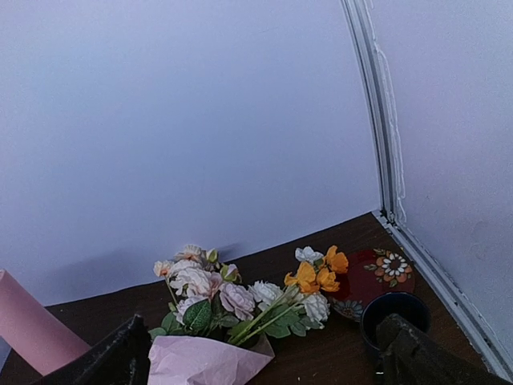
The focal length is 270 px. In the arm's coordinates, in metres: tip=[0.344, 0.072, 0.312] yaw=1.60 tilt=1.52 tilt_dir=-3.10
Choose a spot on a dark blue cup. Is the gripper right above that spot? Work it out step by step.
Dark blue cup: at (406, 305)
Where the gripper would land: below the picture
Gap right in the picture ≈ 0.119 m
Gap up in the picture ≈ 0.139 m
Picture right, in the arm's axes = (cos(yaw), sin(yaw)) = (cos(1.60), sin(1.60)) = (-0.029, 1.000)
Picture up, in the arm's axes = (-sin(yaw), cos(yaw)) = (-1.000, -0.029)
Move = gap right * picture right + gap up * picture up = 0.119 * (-0.029, 1.000) + 0.139 * (-1.000, -0.029) = (-0.142, 0.115) m
Goal = tip + move = (0.344, 0.072) + (-0.142, 0.115) = (0.202, 0.187) m
Length of the move = sqrt((-0.142)^2 + 0.115^2) = 0.183 m
Lined up (within 0.02 m)? 0.183 >= 0.02, so no
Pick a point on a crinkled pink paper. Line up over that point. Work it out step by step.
Crinkled pink paper: at (182, 360)
Where the gripper would land: below the picture
Gap right in the picture ≈ -0.173 m
Gap up in the picture ≈ 0.104 m
Picture right, in the arm's axes = (cos(yaw), sin(yaw)) = (cos(1.60), sin(1.60)) = (-0.029, 1.000)
Picture up, in the arm's axes = (-sin(yaw), cos(yaw)) = (-1.000, -0.029)
Move = gap right * picture right + gap up * picture up = -0.173 * (-0.029, 1.000) + 0.104 * (-1.000, -0.029) = (-0.099, -0.176) m
Goal = tip + move = (0.344, 0.072) + (-0.099, -0.176) = (0.245, -0.104) m
Length of the move = sqrt((-0.099)^2 + (-0.176)^2) = 0.202 m
Lined up to begin with (within 0.02 m)? 0.202 >= 0.02, so no
